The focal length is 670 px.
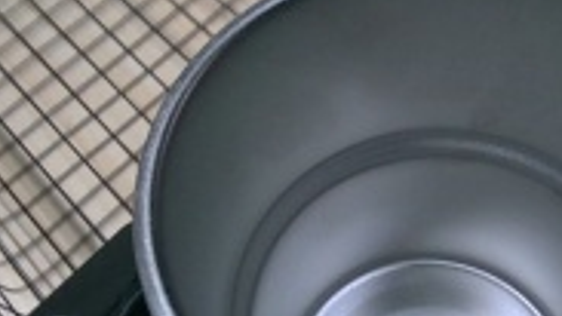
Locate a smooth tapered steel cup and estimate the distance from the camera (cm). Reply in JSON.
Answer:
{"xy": [477, 271], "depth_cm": 13.0}

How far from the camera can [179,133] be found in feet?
0.267

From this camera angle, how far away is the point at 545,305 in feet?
0.398

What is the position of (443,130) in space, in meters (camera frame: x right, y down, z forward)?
(0.027, -0.005, 0.109)

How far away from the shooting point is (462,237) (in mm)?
127

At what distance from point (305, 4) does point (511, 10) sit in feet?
0.092

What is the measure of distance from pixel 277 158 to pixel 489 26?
0.036 metres

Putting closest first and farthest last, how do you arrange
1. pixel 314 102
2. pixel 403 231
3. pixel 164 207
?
pixel 164 207 → pixel 314 102 → pixel 403 231

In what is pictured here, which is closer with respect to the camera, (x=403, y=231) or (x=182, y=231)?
(x=182, y=231)

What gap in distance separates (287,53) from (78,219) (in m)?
0.164

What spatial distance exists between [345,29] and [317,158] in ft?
0.075

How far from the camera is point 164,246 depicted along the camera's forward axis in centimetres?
7.1

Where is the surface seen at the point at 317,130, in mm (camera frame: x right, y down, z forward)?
(6, -4, 101)

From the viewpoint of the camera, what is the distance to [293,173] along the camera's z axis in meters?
0.104

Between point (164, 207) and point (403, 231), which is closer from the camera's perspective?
point (164, 207)

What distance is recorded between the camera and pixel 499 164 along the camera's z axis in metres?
0.112

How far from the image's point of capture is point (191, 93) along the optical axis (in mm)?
82

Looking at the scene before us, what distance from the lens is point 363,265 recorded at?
0.435 feet
